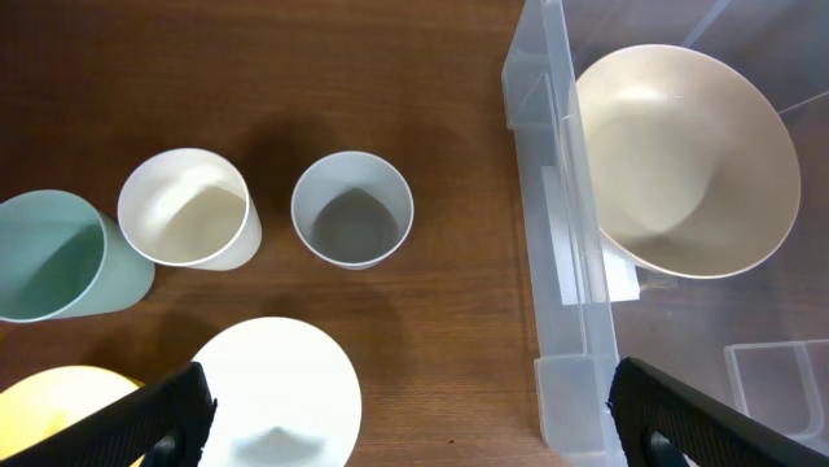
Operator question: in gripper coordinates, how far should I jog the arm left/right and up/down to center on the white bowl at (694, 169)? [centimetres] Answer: The gripper should go 25.0 centimetres right and 4.0 centimetres down.
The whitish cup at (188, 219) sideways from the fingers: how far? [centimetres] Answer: Just about 17.5 centimetres left.
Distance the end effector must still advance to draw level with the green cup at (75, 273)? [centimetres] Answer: Something like 19.4 centimetres.
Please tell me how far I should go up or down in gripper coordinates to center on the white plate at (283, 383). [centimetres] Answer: Move 16.3 centimetres down.
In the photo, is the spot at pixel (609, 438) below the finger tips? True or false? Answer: True.
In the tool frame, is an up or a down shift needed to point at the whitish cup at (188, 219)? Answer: The gripper should go down.
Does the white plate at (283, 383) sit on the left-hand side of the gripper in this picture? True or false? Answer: True.
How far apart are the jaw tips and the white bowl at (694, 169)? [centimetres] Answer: I estimate 38.7 centimetres.
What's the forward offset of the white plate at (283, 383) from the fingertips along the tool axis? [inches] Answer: Around 6.3 inches to go.
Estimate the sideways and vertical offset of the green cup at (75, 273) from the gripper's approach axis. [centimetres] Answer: The sideways and vertical offset from the gripper's axis to the green cup at (75, 273) is 25.3 centimetres left and 8.9 centimetres down.
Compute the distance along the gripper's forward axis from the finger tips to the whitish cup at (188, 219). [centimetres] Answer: About 22.3 centimetres.
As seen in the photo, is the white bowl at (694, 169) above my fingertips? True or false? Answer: True.
